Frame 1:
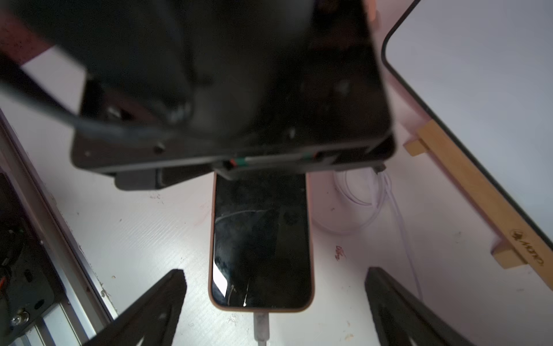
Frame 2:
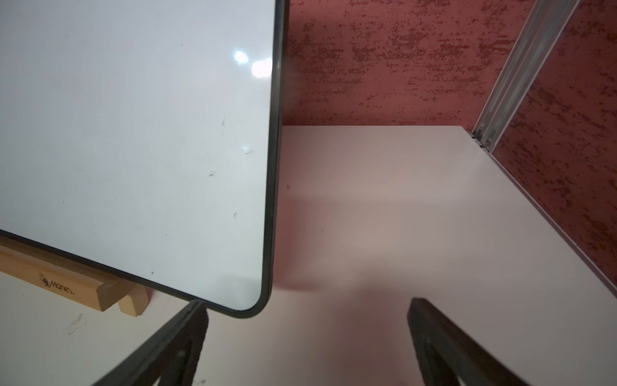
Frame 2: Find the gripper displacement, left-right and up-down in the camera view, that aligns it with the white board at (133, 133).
Approximately 4.2 inches to the left and 2.2 inches up.
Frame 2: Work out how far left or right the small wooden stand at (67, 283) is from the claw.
Around 6.9 inches to the left.
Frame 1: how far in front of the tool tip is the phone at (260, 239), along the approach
Around 1.6 inches to go.
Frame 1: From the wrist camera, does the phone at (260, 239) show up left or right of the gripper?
Pretty sure it's left.
